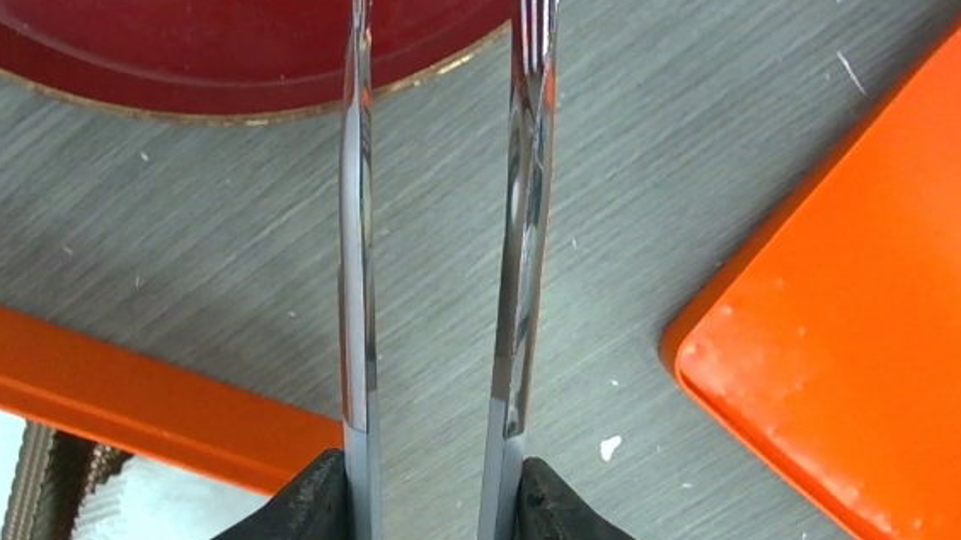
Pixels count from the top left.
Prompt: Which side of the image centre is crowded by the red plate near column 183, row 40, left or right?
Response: left

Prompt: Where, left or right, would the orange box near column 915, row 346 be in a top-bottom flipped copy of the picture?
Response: right

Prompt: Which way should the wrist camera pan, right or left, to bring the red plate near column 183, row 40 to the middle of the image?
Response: left

